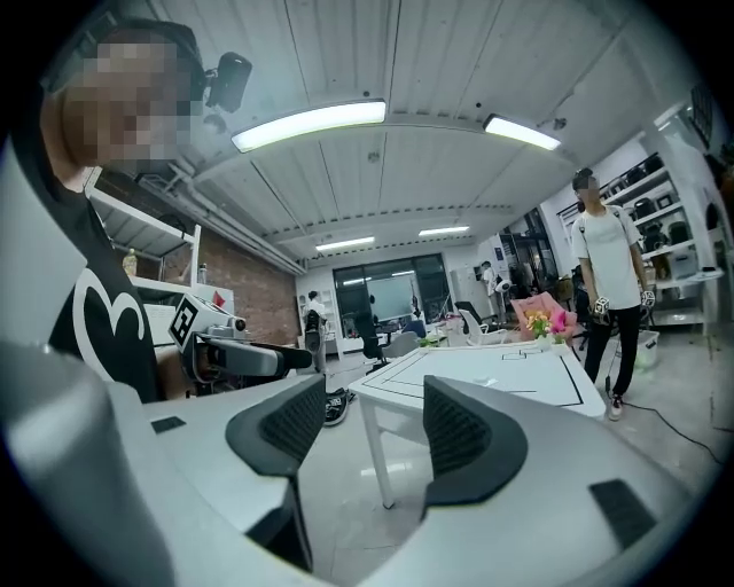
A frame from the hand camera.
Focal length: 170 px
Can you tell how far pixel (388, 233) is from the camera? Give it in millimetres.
4263
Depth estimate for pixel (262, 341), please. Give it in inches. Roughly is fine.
115
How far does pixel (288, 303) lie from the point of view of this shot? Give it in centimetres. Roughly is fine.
435
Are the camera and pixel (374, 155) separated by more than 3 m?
no
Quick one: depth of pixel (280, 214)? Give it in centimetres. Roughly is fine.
272
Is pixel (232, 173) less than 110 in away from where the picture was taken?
yes
